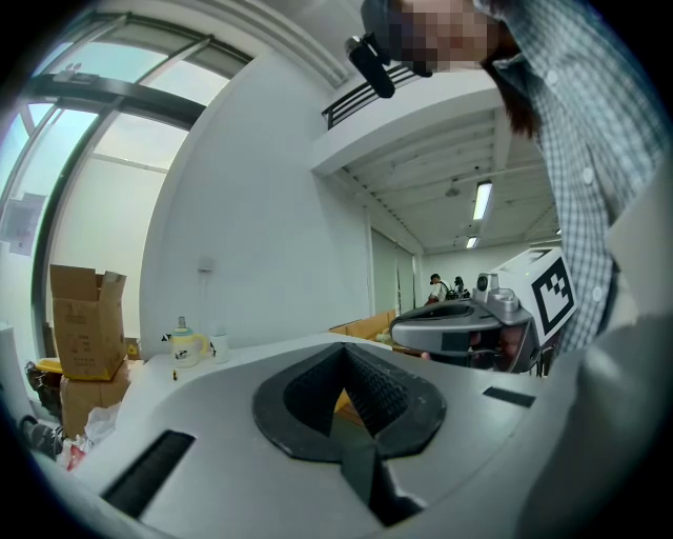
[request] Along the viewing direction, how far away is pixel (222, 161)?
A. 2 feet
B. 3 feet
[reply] B
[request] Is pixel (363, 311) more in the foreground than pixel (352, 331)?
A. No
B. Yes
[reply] A
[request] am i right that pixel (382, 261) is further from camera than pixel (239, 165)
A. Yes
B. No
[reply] A
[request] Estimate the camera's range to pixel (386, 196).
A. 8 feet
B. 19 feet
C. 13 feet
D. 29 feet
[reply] A
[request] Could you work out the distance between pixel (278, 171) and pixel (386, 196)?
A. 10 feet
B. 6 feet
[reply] B
